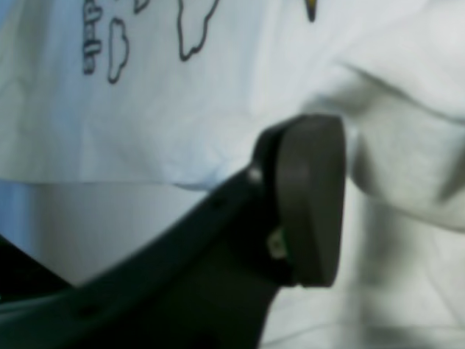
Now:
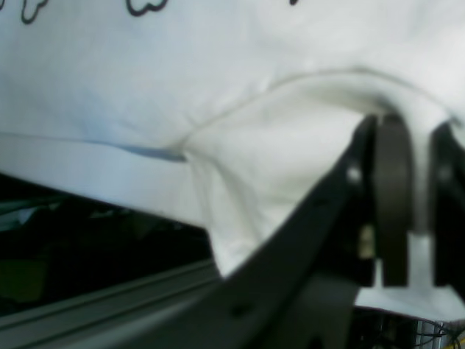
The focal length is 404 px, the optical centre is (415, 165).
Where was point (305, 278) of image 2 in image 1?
on the gripper
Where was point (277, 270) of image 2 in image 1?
on the gripper
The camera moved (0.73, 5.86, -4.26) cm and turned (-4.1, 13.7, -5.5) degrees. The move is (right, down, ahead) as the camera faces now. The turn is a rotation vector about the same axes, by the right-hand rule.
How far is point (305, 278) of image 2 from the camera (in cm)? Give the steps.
Match in image 1: it moves with the camera, so can't triangulate
Estimated depth: about 6.6 cm
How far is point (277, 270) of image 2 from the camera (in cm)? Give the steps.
Match in image 1: it moves with the camera, so can't triangulate
Estimated depth: about 6.6 cm
